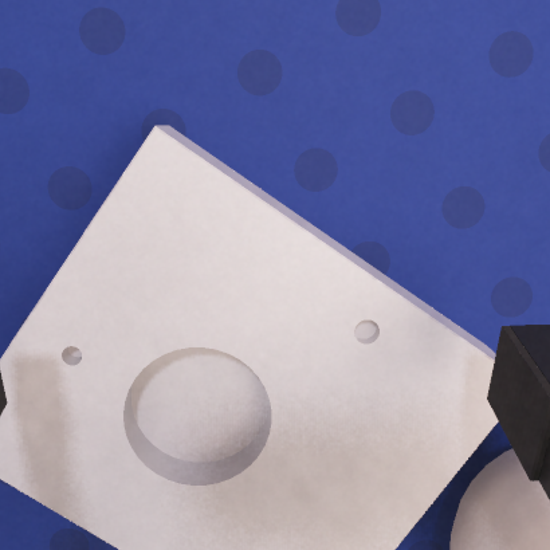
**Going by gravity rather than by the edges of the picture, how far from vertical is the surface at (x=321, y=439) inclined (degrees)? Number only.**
90

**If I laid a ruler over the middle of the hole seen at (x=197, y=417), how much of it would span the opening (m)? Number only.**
0.04

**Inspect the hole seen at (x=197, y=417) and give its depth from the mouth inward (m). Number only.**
0.01

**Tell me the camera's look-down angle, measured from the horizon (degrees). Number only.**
76

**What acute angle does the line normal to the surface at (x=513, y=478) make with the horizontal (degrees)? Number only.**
2

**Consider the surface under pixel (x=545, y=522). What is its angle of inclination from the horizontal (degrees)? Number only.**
65

